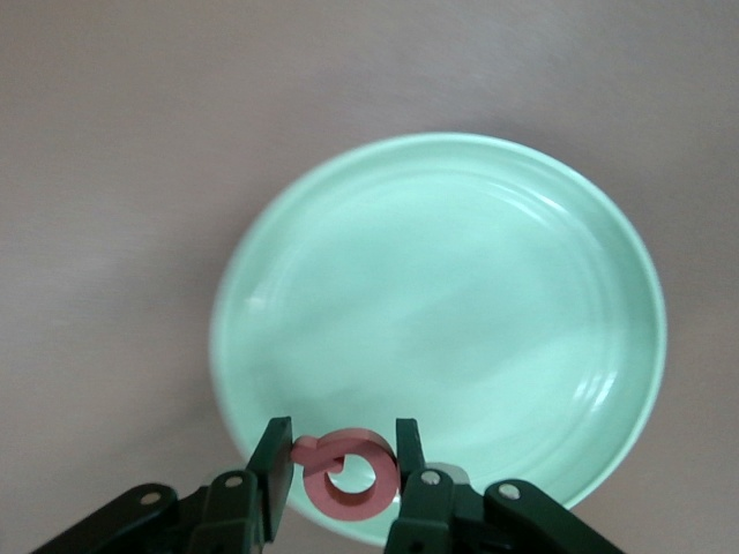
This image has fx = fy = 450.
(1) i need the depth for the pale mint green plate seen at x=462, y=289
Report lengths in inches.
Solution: 8.3 in
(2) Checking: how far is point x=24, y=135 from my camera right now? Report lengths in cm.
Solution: 20.3 cm
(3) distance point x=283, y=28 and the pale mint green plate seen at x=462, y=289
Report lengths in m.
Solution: 0.140 m
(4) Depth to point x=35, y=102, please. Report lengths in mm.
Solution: 199 mm
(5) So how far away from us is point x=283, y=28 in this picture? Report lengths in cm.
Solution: 18.9 cm
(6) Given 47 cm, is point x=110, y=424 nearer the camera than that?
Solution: yes
